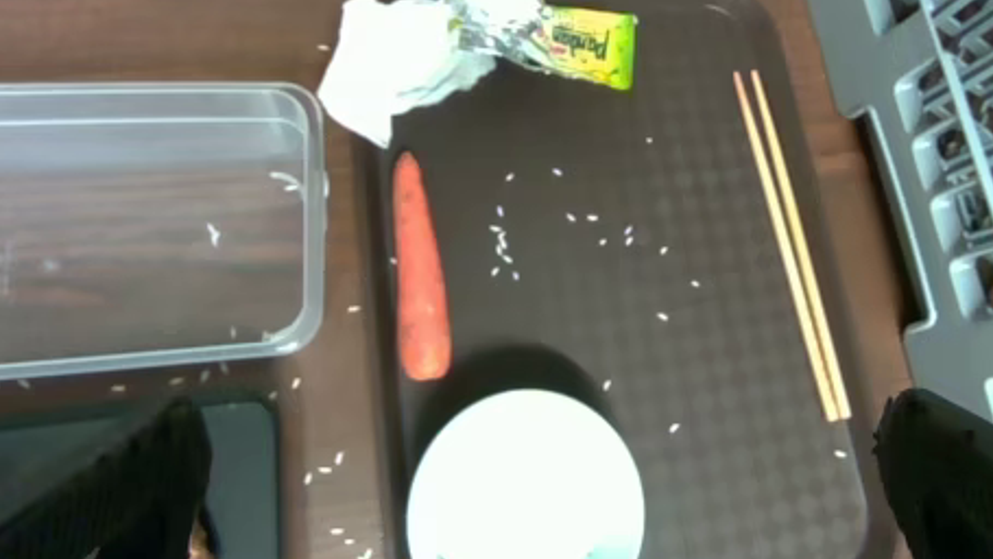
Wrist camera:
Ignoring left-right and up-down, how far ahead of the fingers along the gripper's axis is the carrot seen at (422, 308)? 25.2 cm
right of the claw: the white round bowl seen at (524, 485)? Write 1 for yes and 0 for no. 0
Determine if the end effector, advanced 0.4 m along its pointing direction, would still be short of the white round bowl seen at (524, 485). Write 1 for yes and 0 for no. 0
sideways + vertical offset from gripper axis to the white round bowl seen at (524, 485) left 1.2 cm; down 25.4 cm
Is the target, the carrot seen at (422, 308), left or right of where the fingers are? left
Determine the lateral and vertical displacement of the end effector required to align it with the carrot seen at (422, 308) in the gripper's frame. left 6.9 cm; down 16.8 cm
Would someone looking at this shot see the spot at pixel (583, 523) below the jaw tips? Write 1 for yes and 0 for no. 1
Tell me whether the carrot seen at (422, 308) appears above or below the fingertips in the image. above
